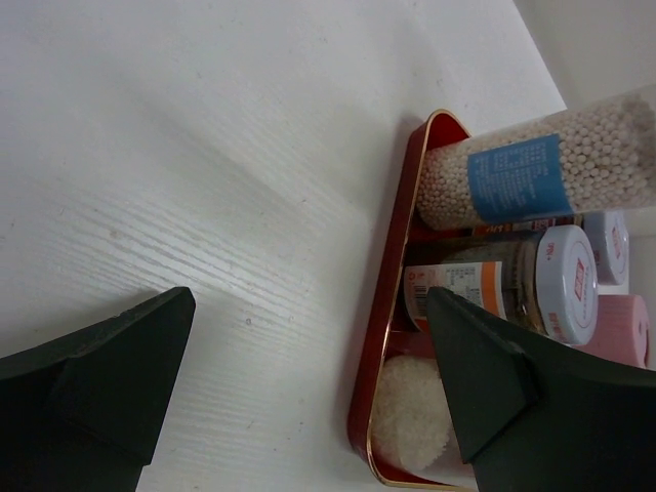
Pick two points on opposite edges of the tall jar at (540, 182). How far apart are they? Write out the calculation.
Actual size ≈ 5.5 cm
Endpoints: (533, 121), (545, 218)
Size in pixels = √((545 - 533)² + (218 - 121)²) = 98 px
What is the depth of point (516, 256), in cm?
20.2
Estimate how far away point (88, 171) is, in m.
0.14
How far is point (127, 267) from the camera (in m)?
0.15
